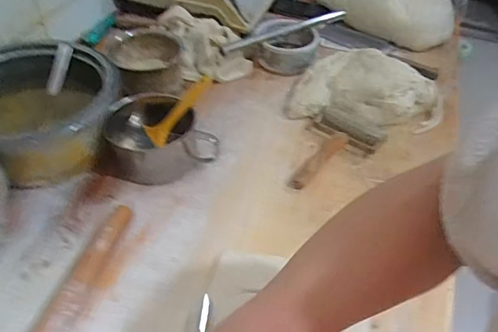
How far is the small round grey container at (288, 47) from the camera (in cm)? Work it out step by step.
Edges: (256, 49), (318, 49)
Real size ≈ 13.3 cm
Size in the image = 318 - 256 = 62 px
Focal length ≈ 440 px
Distance from the camera = focal length * real size / size in the image = 440 * 13.3 / 62 = 94.4 cm
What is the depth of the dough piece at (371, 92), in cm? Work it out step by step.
Edges: (292, 85), (439, 110)
Real size ≈ 29.0 cm
Size in the image = sqrt((439 - 292)^2 + (110 - 85)^2) = 149 px
Distance from the camera = focal length * real size / size in the image = 440 * 29.0 / 149 = 85.6 cm
